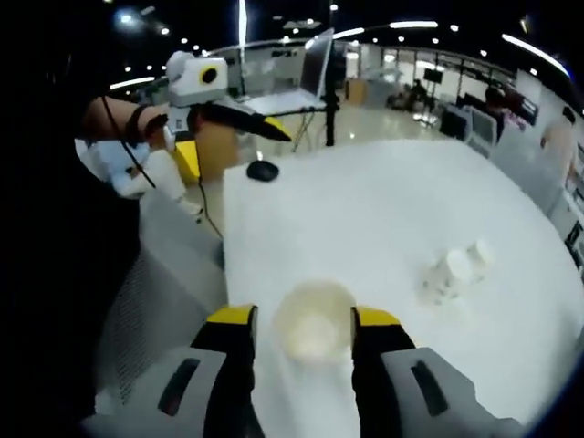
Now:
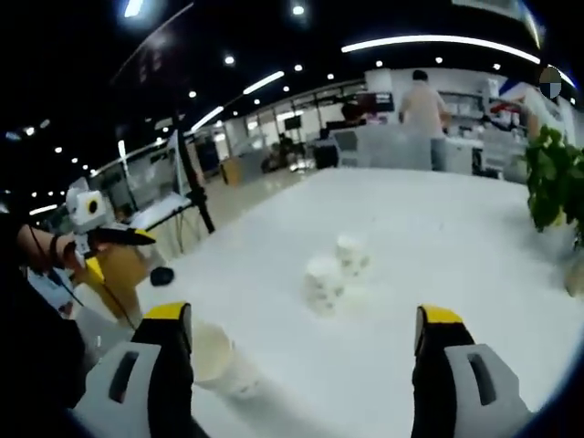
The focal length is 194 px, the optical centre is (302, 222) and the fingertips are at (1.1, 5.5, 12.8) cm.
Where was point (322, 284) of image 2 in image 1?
[452, 283]
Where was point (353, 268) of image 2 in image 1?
[473, 278]
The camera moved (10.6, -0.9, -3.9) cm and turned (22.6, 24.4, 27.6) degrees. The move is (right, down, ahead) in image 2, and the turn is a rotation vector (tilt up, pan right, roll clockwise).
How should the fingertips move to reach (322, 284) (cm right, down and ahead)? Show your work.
Same point in image 1: (452, 283)
Lens distortion: too large to triangulate
Depth by eye ≈ 25.7 cm
Right of the camera ≈ 2.8 cm
Down from the camera ≈ 8.5 cm
Offset = (right, down, depth) - fingertips = (2.8, 8.5, 25.7) - (1.1, 5.5, 12.8) = (1.7, 3.0, 12.9) cm
Is that point where the fingertips would close? no
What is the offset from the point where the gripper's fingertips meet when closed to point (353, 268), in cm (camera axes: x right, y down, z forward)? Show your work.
Same point in image 1: (473, 278)
Lens distortion: too large to triangulate
Depth by eye ≈ 30.6 cm
Right of the camera ≈ 8.5 cm
Down from the camera ≈ 7.6 cm
Offset = (right, down, depth) - fingertips = (8.5, 7.6, 30.6) - (1.1, 5.5, 12.8) = (7.4, 2.1, 17.8) cm
Is that point where the fingertips would close? no
